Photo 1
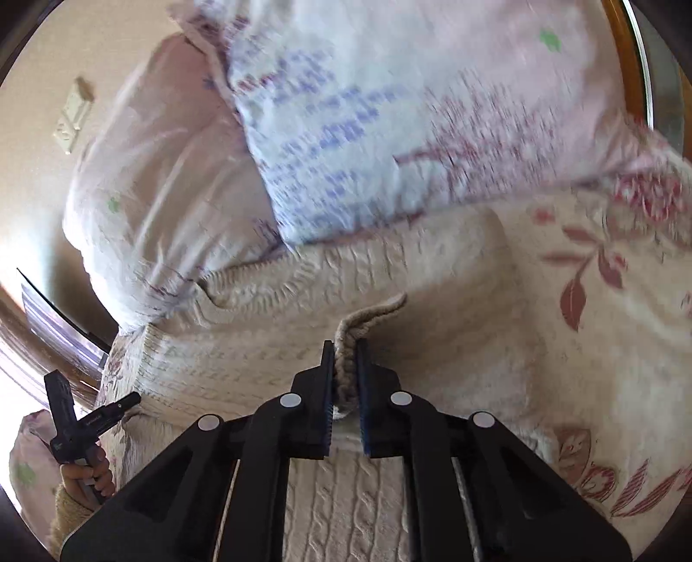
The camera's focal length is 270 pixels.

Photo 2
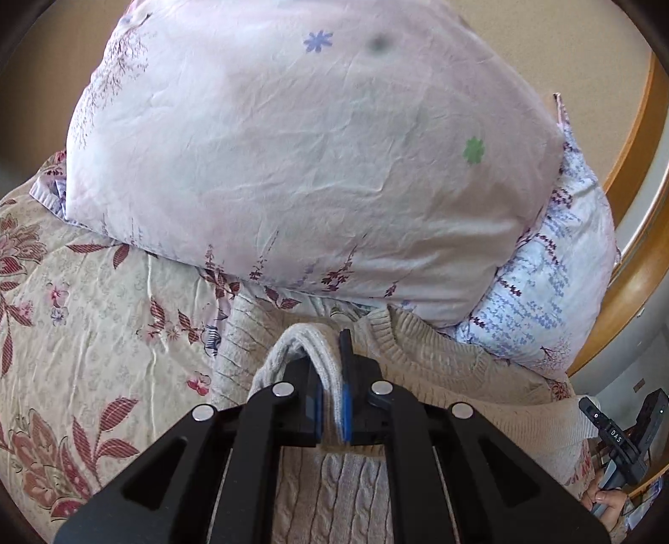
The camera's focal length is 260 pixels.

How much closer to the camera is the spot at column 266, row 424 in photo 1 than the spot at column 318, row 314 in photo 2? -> 18.0 centimeters.
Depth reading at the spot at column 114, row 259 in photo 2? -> 17.1 centimeters.
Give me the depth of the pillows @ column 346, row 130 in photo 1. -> 18.7 centimeters.
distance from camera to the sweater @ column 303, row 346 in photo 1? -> 19.8 centimeters.
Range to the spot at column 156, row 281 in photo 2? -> 18.1 centimeters.
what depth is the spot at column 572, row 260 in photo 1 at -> 13.3 centimeters.
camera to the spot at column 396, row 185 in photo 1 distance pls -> 20.2 centimeters.
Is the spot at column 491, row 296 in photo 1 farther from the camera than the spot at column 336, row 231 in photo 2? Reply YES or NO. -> NO.
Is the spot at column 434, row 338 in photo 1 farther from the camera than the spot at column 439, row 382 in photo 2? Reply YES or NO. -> NO.
